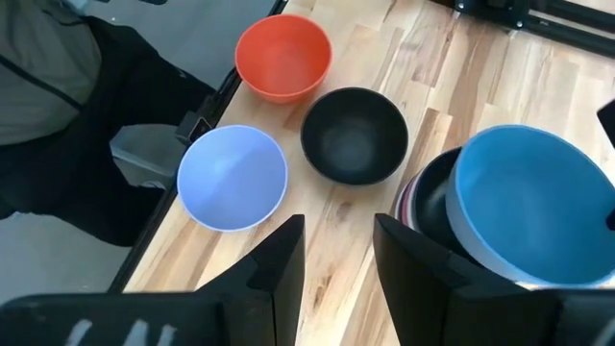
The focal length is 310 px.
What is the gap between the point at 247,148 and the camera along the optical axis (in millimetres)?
461

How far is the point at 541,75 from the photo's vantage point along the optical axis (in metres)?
0.55

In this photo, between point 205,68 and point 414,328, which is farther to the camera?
point 205,68

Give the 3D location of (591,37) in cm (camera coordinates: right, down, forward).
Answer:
(50.1, -24.5, 55.7)

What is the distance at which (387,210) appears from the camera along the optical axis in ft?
1.57

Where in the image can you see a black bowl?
[433,196]

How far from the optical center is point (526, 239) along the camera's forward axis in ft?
1.06

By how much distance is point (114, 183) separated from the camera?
2.259 ft

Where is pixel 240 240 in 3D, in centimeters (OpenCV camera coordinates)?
(-11.0, 10.1, 47.0)

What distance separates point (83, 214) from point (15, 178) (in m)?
0.13

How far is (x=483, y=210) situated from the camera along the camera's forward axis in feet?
1.12

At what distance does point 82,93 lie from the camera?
620mm

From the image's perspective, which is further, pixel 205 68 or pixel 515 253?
pixel 205 68

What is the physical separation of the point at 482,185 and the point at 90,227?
0.74m

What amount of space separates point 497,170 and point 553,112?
11.37 inches

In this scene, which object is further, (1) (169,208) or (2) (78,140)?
(2) (78,140)

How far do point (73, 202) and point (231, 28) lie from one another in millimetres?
1261

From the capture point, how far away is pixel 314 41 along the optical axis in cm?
50.3
